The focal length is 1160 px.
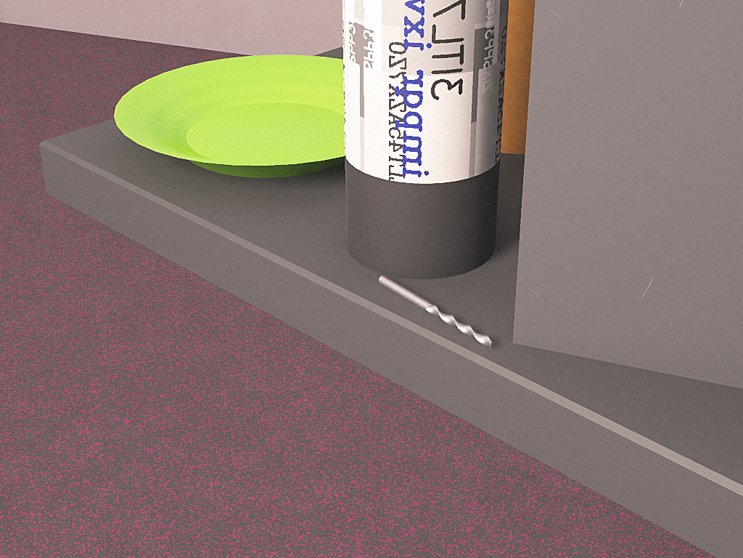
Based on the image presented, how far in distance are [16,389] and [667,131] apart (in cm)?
184.4

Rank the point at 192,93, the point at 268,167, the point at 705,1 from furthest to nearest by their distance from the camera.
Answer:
the point at 192,93, the point at 268,167, the point at 705,1

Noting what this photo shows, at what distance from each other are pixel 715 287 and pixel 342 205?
183 mm

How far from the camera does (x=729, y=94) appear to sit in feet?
1.099

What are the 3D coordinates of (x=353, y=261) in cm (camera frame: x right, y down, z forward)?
(-0.7, -0.7, 45.5)

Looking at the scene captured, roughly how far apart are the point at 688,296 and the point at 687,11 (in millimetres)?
91

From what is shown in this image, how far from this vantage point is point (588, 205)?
0.367m

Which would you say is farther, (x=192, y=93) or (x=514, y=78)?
(x=192, y=93)

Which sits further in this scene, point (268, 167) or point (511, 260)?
point (268, 167)

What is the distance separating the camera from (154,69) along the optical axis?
3.517 m

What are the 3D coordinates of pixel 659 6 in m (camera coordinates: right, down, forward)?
(0.082, -0.078, 0.331)

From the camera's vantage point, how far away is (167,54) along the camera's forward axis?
3.638 metres

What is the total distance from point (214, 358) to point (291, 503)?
435mm

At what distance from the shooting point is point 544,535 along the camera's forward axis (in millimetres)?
1701

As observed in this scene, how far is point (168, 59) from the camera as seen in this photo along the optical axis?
359.5 cm

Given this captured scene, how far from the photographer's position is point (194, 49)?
3688mm

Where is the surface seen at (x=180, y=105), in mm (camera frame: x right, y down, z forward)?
(-95, -86, 577)

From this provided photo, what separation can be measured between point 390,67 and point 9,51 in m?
3.522

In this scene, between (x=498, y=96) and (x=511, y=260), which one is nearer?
(x=498, y=96)

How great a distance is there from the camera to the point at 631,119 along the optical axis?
349mm

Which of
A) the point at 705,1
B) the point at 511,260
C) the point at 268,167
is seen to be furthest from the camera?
the point at 268,167

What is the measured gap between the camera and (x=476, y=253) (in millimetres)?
445

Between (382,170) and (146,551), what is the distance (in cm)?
136.3
